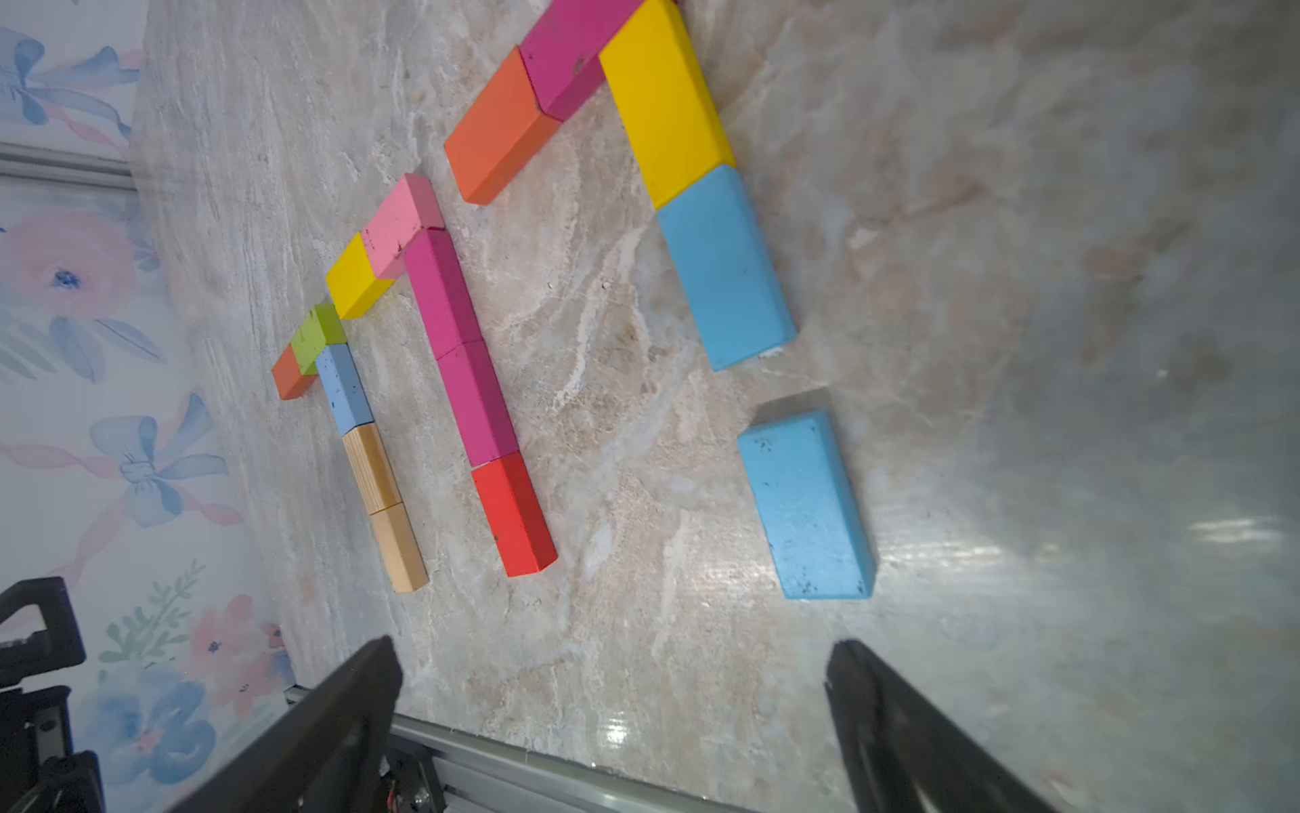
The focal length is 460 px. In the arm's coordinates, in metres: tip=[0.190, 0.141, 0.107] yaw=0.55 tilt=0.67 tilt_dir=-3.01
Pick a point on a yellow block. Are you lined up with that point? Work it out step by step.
Yellow block: at (659, 99)
Where the gripper would land if lowered vertically: (764, 516)
Gap right in the picture ≈ -0.043 m
Gap up in the picture ≈ 0.132 m
Picture right, in the arm's axes = (cos(yaw), sin(yaw)) = (cos(0.55), sin(0.55)) = (0.853, 0.523)
Picture up, in the arm's axes = (-sin(yaw), cos(yaw)) = (-0.523, 0.853)
Move = gap right × picture right + gap up × picture up = -0.043 × (0.853, 0.523) + 0.132 × (-0.523, 0.853) = (-0.106, 0.090) m
Target = tip + move = (0.190, 0.141) + (-0.106, 0.090) = (0.084, 0.231) m
Length of the move = √((-0.106)² + 0.090²) = 0.139 m
Lined up (within 0.02 m)? 0.139 ≥ 0.02, so no
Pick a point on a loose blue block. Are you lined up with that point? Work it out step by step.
Loose blue block: at (809, 505)
Where the gripper would land if lowered vertically: (764, 516)
Gap right in the picture ≈ 0.015 m
Gap up in the picture ≈ 0.007 m
Picture right, in the arm's axes = (cos(yaw), sin(yaw)) = (cos(0.55), sin(0.55)) = (0.853, 0.523)
Picture up, in the arm's axes = (-sin(yaw), cos(yaw)) = (-0.523, 0.853)
Move = gap right × picture right + gap up × picture up = 0.015 × (0.853, 0.523) + 0.007 × (-0.523, 0.853) = (0.009, 0.014) m
Target = tip + move = (0.190, 0.141) + (0.009, 0.014) = (0.199, 0.155) m
Length of the move = √(0.009² + 0.014²) = 0.017 m
Lined up (within 0.02 m)? 0.017 < 0.02, so yes
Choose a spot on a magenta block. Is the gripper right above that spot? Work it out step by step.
Magenta block: at (562, 57)
Where the gripper would land if lowered vertically: (764, 516)
Gap right in the picture ≈ -0.087 m
Gap up in the picture ≈ 0.155 m
Picture right, in the arm's axes = (cos(yaw), sin(yaw)) = (cos(0.55), sin(0.55)) = (0.853, 0.523)
Picture up, in the arm's axes = (-sin(yaw), cos(yaw)) = (-0.523, 0.853)
Move = gap right × picture right + gap up × picture up = -0.087 × (0.853, 0.523) + 0.155 × (-0.523, 0.853) = (-0.155, 0.087) m
Target = tip + move = (0.190, 0.141) + (-0.155, 0.087) = (0.035, 0.228) m
Length of the move = √((-0.155)² + 0.087²) = 0.178 m
Lined up (within 0.02 m)? 0.178 ≥ 0.02, so no
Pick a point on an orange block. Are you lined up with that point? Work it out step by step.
Orange block: at (500, 128)
Where the gripper would land if lowered vertically: (764, 516)
Gap right in the picture ≈ -0.123 m
Gap up in the picture ≈ 0.138 m
Picture right, in the arm's axes = (cos(yaw), sin(yaw)) = (cos(0.55), sin(0.55)) = (0.853, 0.523)
Picture up, in the arm's axes = (-sin(yaw), cos(yaw)) = (-0.523, 0.853)
Move = gap right × picture right + gap up × picture up = -0.123 × (0.853, 0.523) + 0.138 × (-0.523, 0.853) = (-0.177, 0.053) m
Target = tip + move = (0.190, 0.141) + (-0.177, 0.053) = (0.013, 0.194) m
Length of the move = √((-0.177)² + 0.053²) = 0.185 m
Lined up (within 0.02 m)? 0.185 ≥ 0.02, so no
